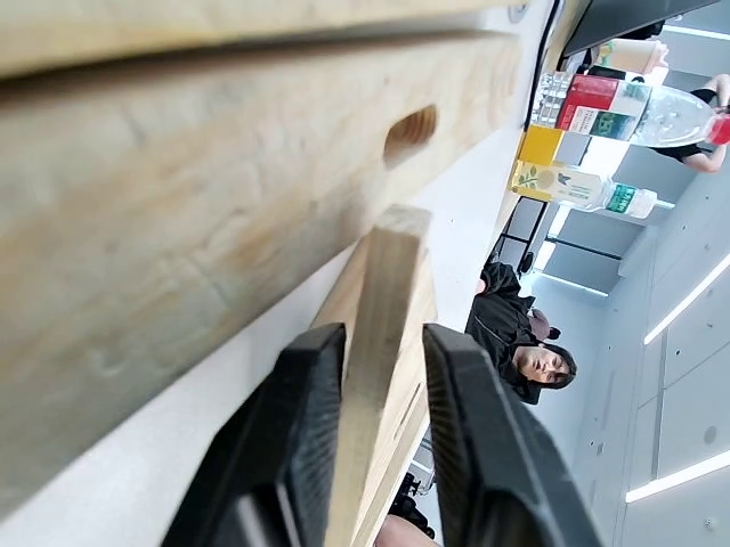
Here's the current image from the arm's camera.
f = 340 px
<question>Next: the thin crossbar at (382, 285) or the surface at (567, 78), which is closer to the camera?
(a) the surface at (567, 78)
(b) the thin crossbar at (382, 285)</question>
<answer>b</answer>
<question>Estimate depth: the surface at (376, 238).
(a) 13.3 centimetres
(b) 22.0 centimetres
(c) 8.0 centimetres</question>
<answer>c</answer>
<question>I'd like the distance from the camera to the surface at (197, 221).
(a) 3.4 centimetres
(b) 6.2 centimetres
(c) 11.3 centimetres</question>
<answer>b</answer>
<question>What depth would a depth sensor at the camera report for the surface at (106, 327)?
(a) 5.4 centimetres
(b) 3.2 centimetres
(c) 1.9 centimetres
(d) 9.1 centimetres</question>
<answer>a</answer>
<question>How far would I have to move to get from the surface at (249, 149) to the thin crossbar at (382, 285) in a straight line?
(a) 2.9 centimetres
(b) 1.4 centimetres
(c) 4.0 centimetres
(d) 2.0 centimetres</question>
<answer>c</answer>
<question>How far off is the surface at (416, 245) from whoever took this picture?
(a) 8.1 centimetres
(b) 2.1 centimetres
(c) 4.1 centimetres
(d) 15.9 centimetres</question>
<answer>a</answer>
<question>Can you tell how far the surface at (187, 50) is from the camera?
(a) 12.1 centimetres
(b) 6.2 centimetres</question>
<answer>b</answer>
